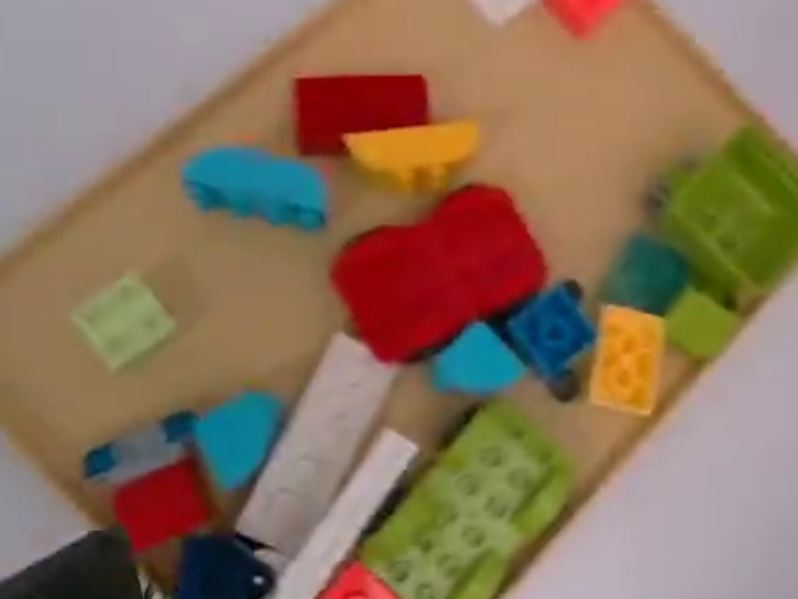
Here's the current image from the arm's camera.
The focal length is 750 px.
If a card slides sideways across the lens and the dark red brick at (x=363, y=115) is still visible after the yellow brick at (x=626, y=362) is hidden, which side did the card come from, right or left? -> right
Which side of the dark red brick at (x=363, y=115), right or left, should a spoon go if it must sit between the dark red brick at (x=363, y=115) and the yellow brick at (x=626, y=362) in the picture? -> right
